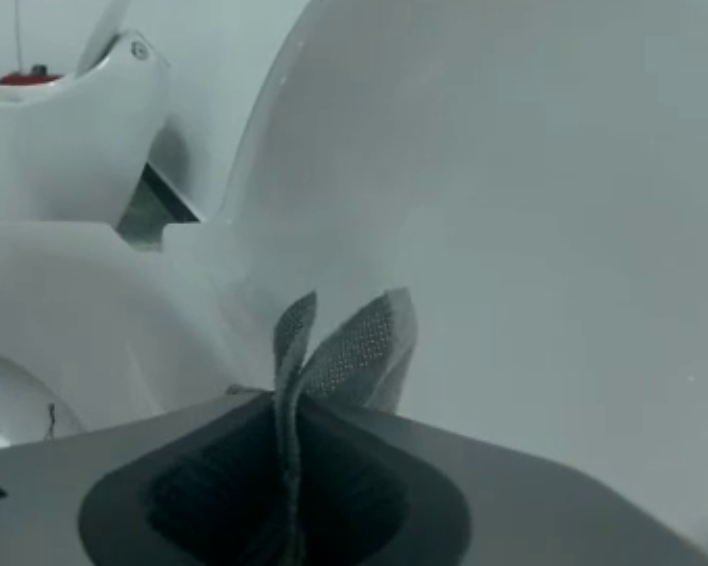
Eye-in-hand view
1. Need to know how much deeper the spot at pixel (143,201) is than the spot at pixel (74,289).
94.6 cm.
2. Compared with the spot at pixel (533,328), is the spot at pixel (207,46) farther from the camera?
Yes.
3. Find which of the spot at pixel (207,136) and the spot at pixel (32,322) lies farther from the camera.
The spot at pixel (207,136).
